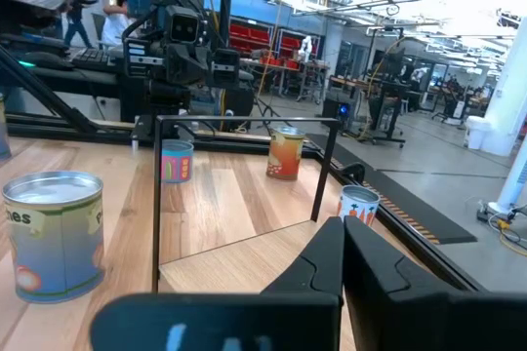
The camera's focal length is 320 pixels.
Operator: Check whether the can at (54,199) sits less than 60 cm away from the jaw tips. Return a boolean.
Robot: True
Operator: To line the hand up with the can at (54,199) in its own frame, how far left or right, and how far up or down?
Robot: 22.0 cm left and 5.2 cm down
